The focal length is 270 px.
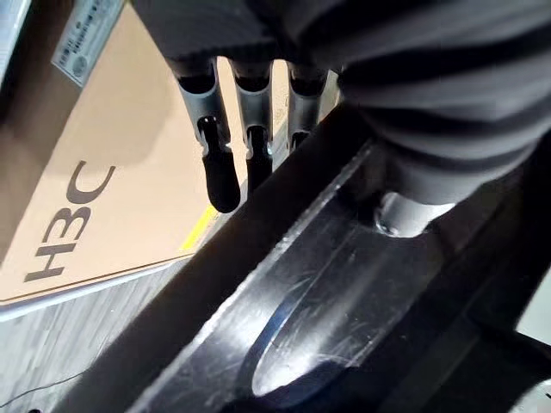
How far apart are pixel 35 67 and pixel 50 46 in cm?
2.2

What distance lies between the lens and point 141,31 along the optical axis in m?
0.22

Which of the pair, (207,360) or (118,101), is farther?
(118,101)

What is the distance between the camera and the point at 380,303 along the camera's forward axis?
16.5 cm

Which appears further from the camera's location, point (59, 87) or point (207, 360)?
point (59, 87)

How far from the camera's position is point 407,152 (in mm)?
67

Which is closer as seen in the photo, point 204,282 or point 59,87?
point 204,282

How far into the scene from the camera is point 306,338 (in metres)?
0.14

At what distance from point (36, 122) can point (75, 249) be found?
148 millimetres

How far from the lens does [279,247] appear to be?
0.254 feet

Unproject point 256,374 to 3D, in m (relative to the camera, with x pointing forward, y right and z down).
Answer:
(0.127, -0.013, 0.071)

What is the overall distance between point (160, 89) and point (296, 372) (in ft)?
0.88

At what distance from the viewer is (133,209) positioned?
341mm

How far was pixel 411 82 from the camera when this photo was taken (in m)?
0.05

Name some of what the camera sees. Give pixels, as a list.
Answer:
- cardboard box (112,163)

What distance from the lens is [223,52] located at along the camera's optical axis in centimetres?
7.6

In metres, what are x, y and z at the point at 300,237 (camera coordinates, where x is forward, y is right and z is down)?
(0.107, 0.007, 0.006)

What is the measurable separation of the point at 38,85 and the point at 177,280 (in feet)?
0.83
